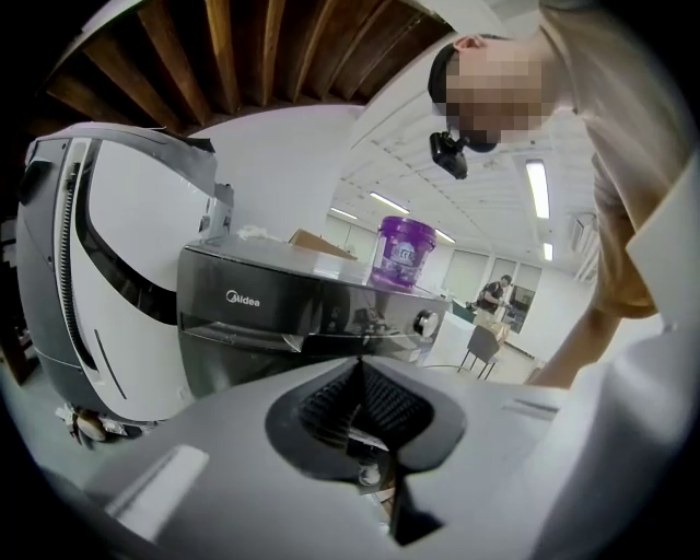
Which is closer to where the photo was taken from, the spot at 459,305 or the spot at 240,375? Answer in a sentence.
Of the spot at 459,305 and the spot at 240,375, the lower depth value goes to the spot at 240,375.
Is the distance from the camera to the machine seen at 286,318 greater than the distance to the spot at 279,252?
no
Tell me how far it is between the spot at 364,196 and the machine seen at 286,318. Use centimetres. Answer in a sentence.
The distance separating the spot at 364,196 and the machine seen at 286,318 is roughly 470.1 cm.
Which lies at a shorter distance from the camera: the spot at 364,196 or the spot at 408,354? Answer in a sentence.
Of the spot at 408,354 and the spot at 364,196, the one nearer the lens is the spot at 408,354.
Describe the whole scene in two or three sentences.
A fisheye view of a bright white room with strip lights and a dark wooden slatted structure overhead. A dark Midea appliance with a purple bucket on top sits in the middle, next to a large white and grey machine on the left. A person with a blurred face and a head-mounted device leans in at the upper right, and another person is in the background near a chair.
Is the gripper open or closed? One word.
Closed
